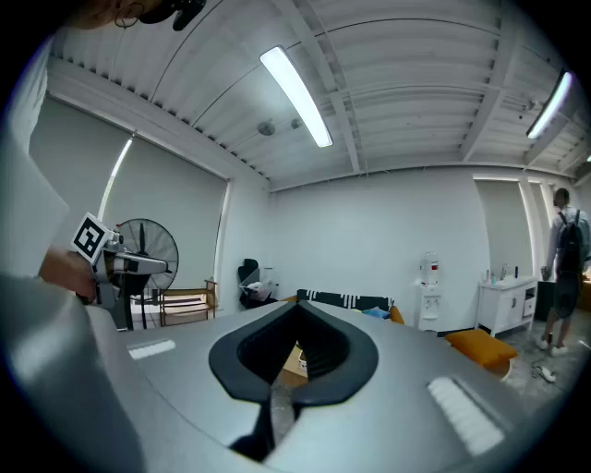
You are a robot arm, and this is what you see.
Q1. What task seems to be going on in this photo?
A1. Testing or operating a hand-held gripper

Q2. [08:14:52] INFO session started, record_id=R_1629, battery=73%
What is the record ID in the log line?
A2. R_1629

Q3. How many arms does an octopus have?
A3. An octopus has eight arms.

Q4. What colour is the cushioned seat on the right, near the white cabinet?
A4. Orange

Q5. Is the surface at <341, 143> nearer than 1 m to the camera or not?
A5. Nope.

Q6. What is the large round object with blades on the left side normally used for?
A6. It is a fan, used to move air and cool a room.

